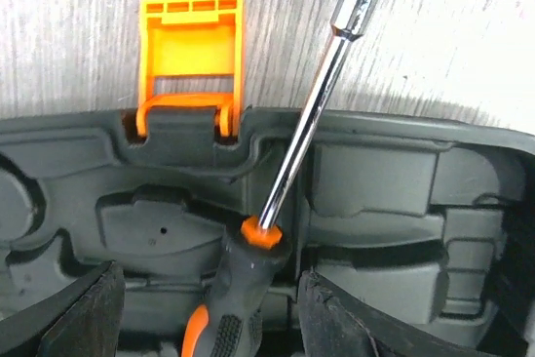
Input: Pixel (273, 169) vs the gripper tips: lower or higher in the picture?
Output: higher
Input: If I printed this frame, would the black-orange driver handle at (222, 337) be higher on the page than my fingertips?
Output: no
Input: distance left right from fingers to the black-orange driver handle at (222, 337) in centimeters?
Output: right: 0.5 centimetres
